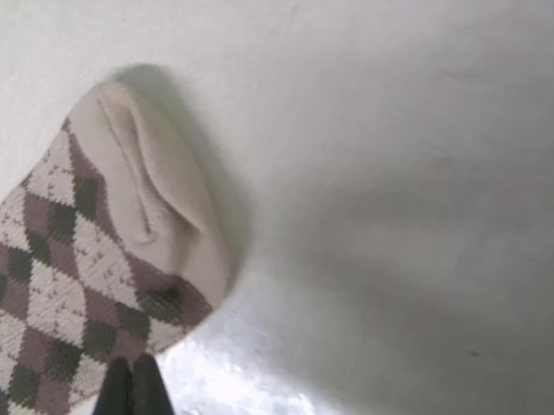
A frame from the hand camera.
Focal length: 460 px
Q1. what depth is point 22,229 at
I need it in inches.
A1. The z-distance from the camera to point 22,229 is 6.4 inches.

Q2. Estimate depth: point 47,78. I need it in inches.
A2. The z-distance from the camera to point 47,78 is 6.1 inches.

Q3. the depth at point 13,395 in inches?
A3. From the viewpoint of this photo, point 13,395 is 6.6 inches away.

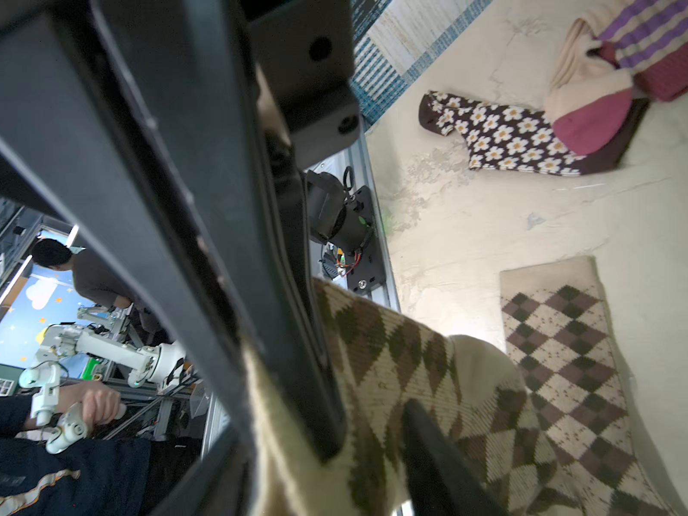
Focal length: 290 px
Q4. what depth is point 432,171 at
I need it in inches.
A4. The z-distance from the camera to point 432,171 is 17.4 inches.

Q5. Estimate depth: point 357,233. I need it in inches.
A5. The z-distance from the camera to point 357,233 is 18.2 inches.

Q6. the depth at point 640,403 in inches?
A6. From the viewpoint of this photo, point 640,403 is 8.5 inches away.

